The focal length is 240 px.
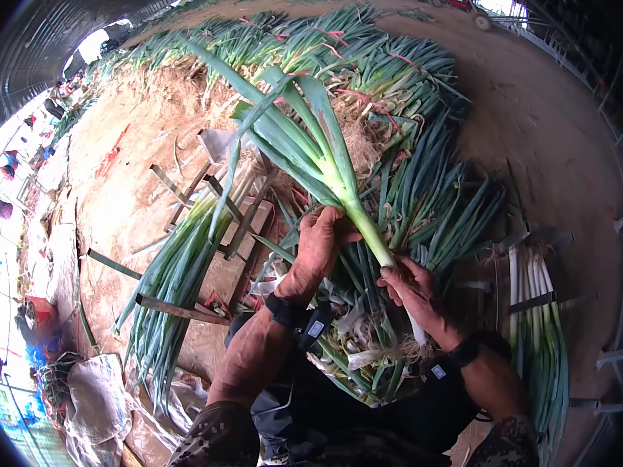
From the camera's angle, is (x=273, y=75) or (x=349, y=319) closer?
(x=273, y=75)

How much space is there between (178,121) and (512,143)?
2.335m

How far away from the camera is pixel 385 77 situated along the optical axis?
0.858 m

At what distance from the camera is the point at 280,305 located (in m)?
0.323

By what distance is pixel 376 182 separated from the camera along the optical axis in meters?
0.945

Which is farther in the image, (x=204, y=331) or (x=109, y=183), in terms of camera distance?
(x=109, y=183)

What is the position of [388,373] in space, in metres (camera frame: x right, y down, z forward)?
(0.242, 0.445, 0.634)

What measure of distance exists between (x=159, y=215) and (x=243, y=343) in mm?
1119

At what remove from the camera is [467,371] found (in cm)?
26.1

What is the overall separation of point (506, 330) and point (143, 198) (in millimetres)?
1839

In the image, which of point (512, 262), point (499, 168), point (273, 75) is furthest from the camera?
point (499, 168)

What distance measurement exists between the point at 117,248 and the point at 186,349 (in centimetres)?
79.2

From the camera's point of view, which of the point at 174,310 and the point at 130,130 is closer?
the point at 174,310

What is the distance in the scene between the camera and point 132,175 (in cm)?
132.1

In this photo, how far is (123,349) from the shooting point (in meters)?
0.797

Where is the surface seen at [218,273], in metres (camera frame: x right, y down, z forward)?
(-0.390, 0.168, 0.938)

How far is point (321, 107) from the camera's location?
31.7cm

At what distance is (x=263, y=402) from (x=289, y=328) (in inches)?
6.84

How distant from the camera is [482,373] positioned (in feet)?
0.787

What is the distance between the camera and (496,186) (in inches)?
35.62

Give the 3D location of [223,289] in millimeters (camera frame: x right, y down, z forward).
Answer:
(-350, 225, 890)

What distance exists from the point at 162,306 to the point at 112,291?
857 mm

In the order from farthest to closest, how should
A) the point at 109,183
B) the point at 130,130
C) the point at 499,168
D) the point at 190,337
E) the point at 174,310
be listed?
the point at 130,130 → the point at 109,183 → the point at 499,168 → the point at 190,337 → the point at 174,310
